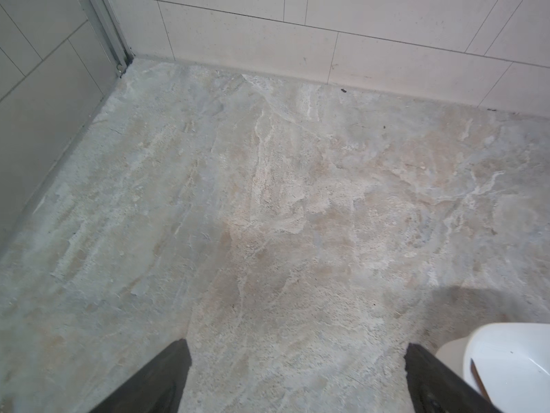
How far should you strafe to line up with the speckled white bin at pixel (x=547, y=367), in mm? Looks like 258 millimetres to the right.
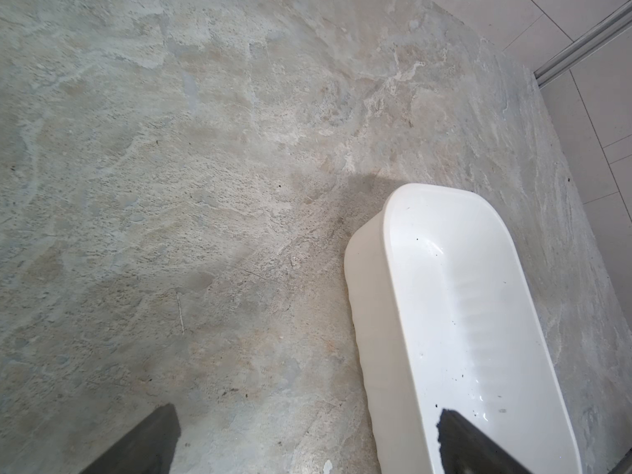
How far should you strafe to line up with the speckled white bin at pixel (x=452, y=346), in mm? Looks like 137 millimetres to the right.
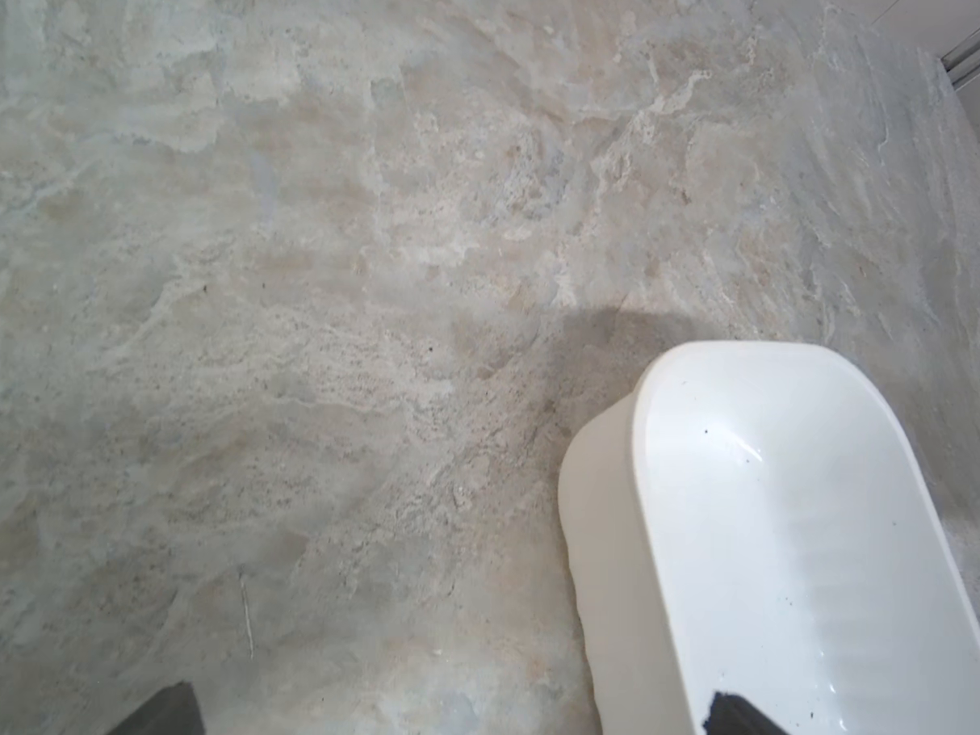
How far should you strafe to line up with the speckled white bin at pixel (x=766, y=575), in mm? Looks like 152 millimetres to the right.
